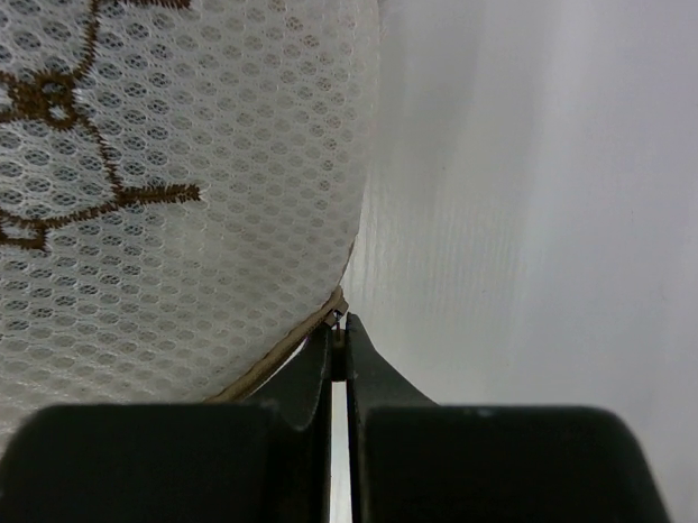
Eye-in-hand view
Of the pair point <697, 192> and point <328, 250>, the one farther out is point <697, 192>.
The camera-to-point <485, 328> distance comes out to 20.0 centimetres.
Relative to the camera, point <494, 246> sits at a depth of 19.1 centimetres.
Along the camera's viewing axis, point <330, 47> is 11.5 centimetres out.
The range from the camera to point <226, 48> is 10.5 centimetres.
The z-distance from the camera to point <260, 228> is 12.1 centimetres.
